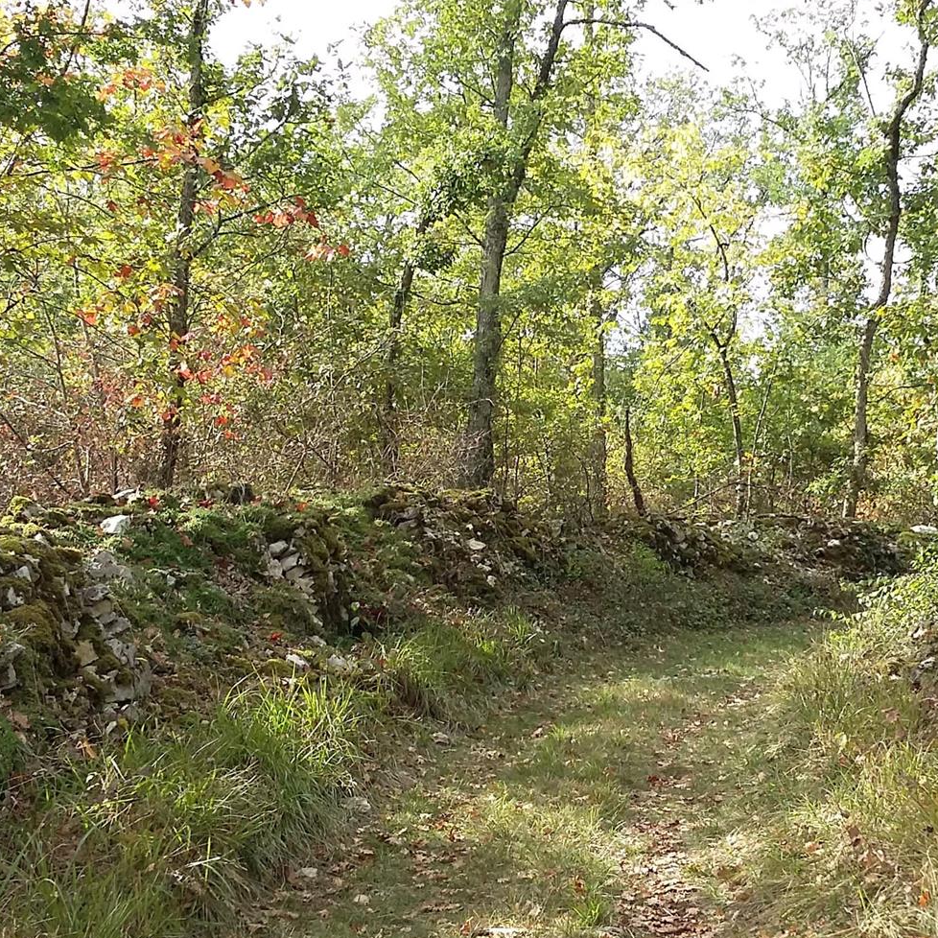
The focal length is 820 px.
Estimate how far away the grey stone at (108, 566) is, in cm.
589.3
